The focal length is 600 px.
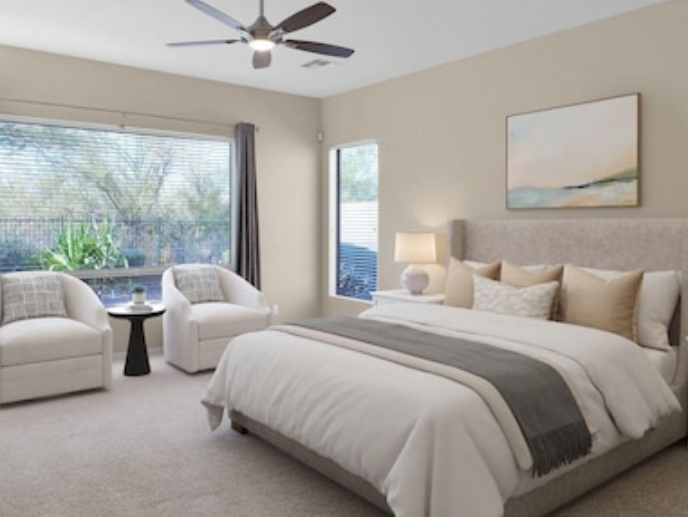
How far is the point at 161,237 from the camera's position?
615 centimetres

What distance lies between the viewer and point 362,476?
267 centimetres

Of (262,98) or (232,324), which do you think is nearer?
(232,324)

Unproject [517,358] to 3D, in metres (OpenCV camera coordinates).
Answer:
(0.84, 0.48, 3.02)

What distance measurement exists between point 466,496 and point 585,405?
0.91 m

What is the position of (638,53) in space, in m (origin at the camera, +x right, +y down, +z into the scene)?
(2.08, -1.46, 4.25)

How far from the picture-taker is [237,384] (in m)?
3.57

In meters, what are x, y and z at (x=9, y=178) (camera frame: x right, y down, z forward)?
(-3.01, -0.72, 5.16)

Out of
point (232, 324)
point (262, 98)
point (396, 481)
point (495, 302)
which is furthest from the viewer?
point (262, 98)

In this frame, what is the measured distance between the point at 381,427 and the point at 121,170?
434 centimetres

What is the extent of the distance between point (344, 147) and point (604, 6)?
3.36m

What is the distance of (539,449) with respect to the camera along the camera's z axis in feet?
8.53

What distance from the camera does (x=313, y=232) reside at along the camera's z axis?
7.20 metres

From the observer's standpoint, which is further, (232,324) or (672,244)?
(232,324)

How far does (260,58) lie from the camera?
371 centimetres

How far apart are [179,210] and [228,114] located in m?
1.18

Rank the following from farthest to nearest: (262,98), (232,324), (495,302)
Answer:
(262,98) → (232,324) → (495,302)

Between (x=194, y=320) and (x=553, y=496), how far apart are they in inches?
130

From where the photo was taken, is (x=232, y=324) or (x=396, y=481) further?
(x=232, y=324)

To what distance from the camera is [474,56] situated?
535 cm

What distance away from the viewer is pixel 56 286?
503 centimetres

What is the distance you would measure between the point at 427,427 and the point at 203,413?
2.32 meters

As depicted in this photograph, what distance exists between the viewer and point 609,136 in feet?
14.5
